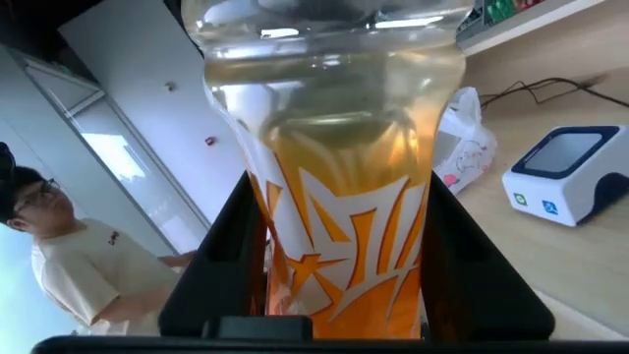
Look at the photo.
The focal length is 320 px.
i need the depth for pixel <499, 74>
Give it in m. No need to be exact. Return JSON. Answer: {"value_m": 0.87}
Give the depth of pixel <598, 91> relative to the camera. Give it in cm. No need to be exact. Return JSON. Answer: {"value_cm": 58}
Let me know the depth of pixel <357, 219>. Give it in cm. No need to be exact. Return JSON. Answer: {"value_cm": 8}
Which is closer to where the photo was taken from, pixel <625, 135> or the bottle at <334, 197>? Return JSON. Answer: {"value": "bottle at <334, 197>"}
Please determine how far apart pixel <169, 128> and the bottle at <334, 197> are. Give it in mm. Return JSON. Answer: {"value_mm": 3327}
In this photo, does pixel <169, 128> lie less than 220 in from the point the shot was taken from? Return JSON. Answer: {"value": true}
